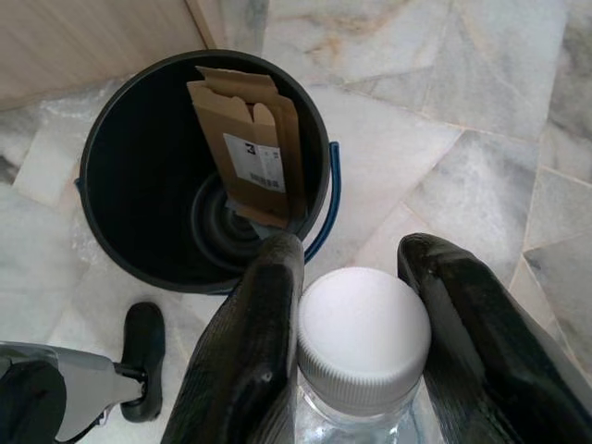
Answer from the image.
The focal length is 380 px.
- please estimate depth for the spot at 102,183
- 45.1 centimetres.
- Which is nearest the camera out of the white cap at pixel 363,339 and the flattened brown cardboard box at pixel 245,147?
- The white cap.
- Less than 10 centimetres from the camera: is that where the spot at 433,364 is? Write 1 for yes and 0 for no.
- 1
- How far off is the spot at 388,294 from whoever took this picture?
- 7.9 centimetres.
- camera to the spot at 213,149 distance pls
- 57.6 centimetres.
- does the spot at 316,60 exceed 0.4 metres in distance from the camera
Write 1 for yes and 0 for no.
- 1
